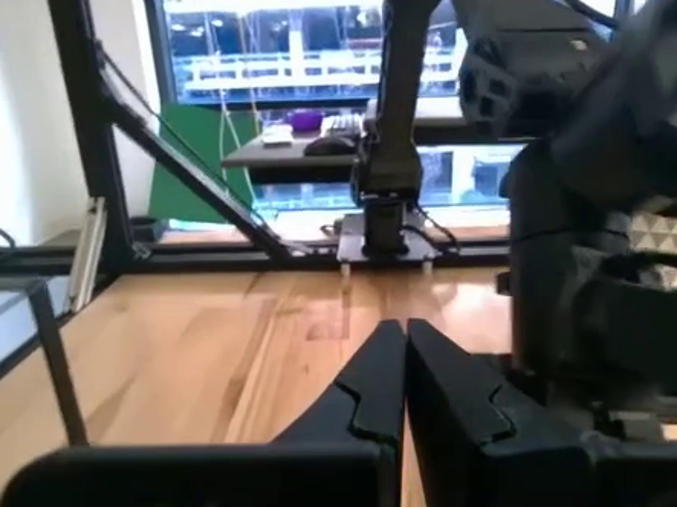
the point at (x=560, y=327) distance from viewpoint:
8 inches
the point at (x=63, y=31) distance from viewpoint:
23 inches
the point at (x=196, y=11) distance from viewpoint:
127 inches
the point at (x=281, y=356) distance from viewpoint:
19 inches
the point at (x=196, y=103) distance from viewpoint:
133 inches
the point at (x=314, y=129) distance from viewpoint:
61 inches
